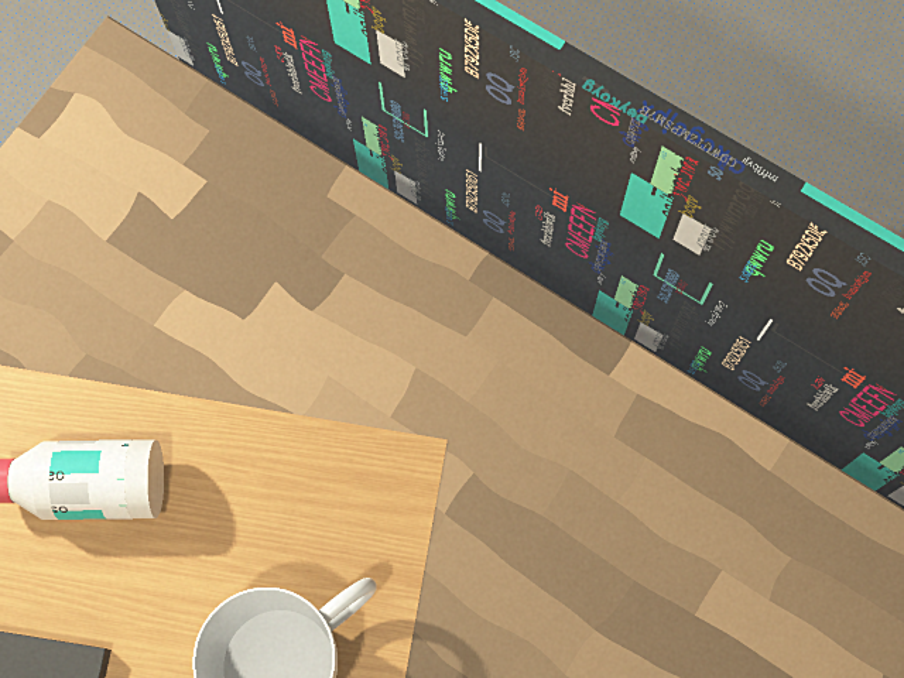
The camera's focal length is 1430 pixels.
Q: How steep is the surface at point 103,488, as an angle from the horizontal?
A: 23°
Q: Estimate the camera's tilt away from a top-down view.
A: 16°
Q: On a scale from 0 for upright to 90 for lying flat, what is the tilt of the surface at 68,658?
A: 90°
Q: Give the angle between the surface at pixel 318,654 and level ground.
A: 0°
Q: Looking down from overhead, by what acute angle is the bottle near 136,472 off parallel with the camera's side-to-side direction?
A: 1°
